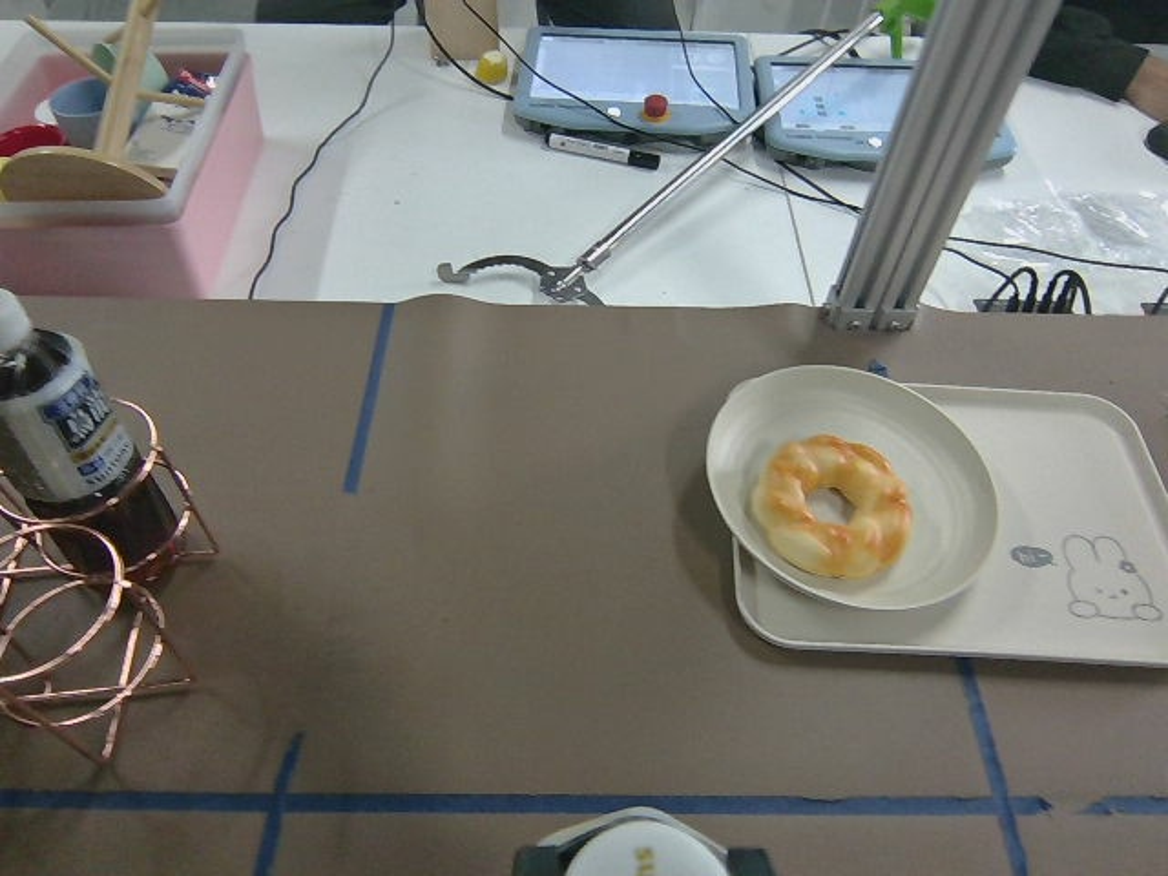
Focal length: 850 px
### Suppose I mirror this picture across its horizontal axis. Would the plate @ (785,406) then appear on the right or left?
Right

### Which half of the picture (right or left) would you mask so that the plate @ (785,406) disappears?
Right

